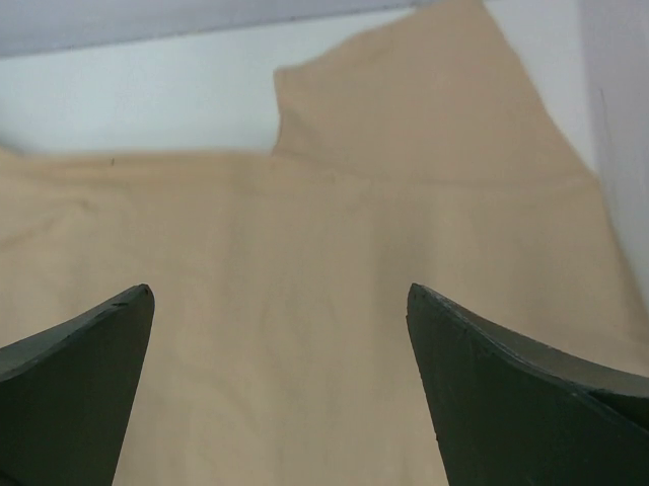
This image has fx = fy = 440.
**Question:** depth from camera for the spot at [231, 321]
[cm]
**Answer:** Close to 32.7 centimeters.

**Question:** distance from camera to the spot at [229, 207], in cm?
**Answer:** The spot at [229, 207] sits about 35.6 centimeters away.

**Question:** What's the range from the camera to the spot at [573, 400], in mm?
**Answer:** Maybe 68 millimeters.

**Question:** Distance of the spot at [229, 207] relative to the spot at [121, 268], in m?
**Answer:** Looks like 0.107 meters.

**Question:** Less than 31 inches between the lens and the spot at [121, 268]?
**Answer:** Yes.

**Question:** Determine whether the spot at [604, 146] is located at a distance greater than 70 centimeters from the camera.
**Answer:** No.

